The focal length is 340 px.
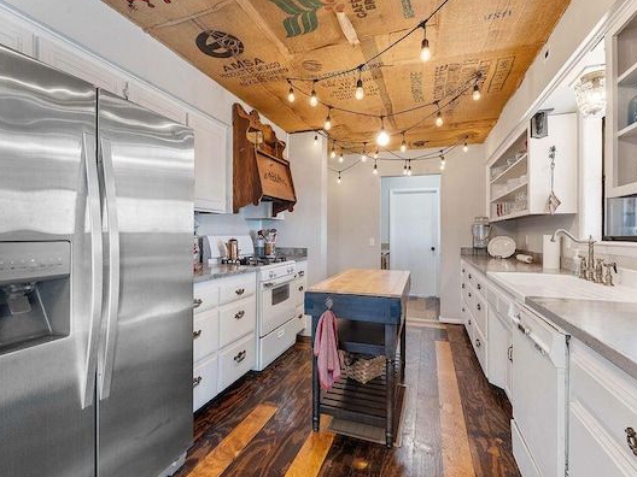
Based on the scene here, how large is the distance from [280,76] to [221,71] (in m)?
0.48

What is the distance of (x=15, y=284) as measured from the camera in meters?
1.05

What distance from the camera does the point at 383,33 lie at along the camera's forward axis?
7.05 ft

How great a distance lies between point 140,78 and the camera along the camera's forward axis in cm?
215

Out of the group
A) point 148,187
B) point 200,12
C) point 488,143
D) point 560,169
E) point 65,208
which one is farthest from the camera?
point 488,143

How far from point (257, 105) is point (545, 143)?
102 inches

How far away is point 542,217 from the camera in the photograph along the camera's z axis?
3320 mm

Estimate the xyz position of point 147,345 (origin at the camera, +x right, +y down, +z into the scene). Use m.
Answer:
(-0.75, 0.47, 1.47)

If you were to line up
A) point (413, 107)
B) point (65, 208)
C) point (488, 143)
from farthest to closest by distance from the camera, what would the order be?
point (488, 143)
point (413, 107)
point (65, 208)

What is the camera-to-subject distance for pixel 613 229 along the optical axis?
2.20 m

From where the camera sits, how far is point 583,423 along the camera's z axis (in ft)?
3.54

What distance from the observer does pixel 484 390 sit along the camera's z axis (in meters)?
2.60

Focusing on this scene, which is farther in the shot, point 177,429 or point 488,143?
point 488,143

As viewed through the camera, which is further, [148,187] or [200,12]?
[200,12]

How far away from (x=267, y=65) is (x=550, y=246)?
2.66 meters

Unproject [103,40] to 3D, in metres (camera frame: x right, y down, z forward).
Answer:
(-1.21, -1.11, 1.88)

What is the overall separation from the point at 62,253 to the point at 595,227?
10.2 ft

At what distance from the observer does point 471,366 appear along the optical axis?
3089mm

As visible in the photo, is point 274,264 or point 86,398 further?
point 274,264

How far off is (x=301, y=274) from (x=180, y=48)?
2374 mm

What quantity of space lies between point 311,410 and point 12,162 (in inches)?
83.3

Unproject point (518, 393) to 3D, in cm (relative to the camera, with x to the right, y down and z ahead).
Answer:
(104, 81, 176)

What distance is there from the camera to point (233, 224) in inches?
144
